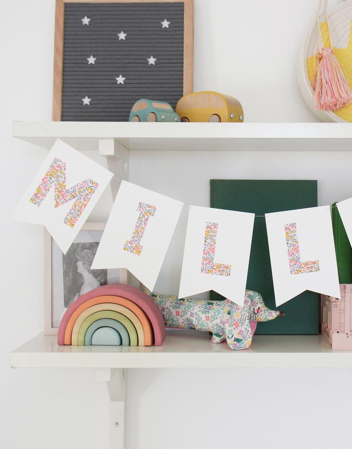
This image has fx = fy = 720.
Could you estimate how far the green hardcover book located at (260,254) is from the camera?
(1) 2.9 meters
(2) 1.5 meters
(2) 1.5 meters

depth from camera for the floral dachshund plush toy located at (216,316)
(1) 0.9 meters
(2) 1.4 meters
(2) 1.4 meters

At what distance from the camera does the white paper located at (63,208) appear?
(1) 2.6 meters
(2) 1.3 meters
(2) 1.3 meters

